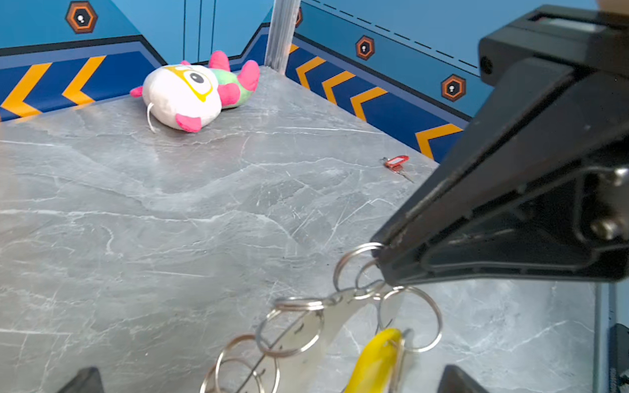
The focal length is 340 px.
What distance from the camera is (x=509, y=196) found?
11.0 centimetres

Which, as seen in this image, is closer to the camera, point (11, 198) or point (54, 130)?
point (11, 198)

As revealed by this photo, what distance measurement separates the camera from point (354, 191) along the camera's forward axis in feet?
1.711

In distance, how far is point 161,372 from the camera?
26.0 cm

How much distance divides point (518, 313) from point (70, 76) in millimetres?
695

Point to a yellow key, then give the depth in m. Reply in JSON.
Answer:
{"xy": [367, 380], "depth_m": 0.134}

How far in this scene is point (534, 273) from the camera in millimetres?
129

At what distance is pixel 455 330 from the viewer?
38.7 cm

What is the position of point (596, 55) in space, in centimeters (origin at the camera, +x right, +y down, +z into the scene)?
(8.1, -3.9, 11.0)

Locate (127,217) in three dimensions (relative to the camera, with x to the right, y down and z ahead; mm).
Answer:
(-214, 22, 360)

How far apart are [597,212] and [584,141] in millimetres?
33

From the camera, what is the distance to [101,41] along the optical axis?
49.9cm

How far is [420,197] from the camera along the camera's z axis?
11.9 cm

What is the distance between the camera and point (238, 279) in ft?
1.136

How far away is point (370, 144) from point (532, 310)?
33.7cm

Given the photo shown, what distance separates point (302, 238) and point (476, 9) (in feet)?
1.612

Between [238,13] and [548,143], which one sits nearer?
[548,143]

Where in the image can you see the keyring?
[292, 367]

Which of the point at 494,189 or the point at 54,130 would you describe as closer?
the point at 494,189
